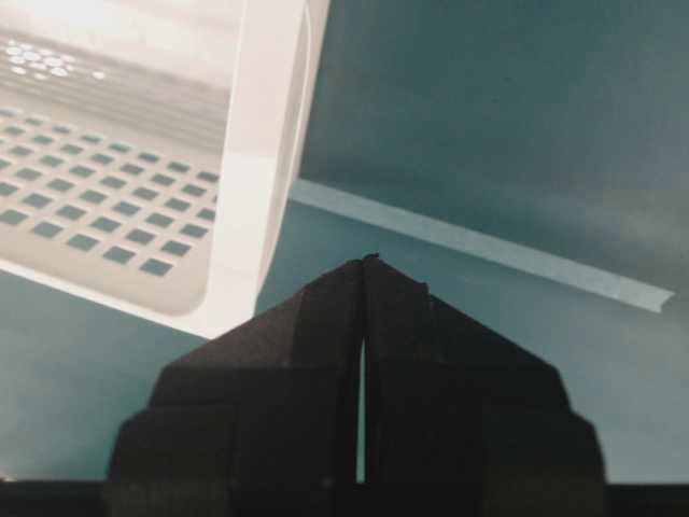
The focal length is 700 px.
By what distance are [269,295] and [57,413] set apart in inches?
7.88

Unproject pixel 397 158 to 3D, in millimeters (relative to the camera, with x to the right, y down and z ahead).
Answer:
(29, -51, 321)

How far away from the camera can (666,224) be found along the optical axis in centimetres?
30.3

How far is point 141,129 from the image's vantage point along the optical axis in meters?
0.34

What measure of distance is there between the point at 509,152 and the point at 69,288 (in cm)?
19.2

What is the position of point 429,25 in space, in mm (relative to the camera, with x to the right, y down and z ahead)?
(40, -104, 293)

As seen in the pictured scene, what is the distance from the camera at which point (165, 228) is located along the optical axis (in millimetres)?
282

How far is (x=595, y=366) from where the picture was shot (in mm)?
345

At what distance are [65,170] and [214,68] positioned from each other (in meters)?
0.08

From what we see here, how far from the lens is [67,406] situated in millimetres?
463

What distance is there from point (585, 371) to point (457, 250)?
92 millimetres

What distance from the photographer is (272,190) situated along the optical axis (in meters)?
0.21

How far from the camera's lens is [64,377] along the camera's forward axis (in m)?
0.45

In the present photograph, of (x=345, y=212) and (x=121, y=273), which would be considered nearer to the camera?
(x=121, y=273)

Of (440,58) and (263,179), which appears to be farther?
(440,58)

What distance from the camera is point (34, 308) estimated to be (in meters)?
0.43

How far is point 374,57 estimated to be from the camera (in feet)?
1.00

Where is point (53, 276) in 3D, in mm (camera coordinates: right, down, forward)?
(-100, 3, 245)

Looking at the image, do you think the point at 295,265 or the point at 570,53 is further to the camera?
the point at 295,265

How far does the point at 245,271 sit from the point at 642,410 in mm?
236

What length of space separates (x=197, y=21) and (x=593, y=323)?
0.23 meters

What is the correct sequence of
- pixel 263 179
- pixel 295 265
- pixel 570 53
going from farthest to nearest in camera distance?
pixel 295 265, pixel 570 53, pixel 263 179

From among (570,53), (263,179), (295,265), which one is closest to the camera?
(263,179)
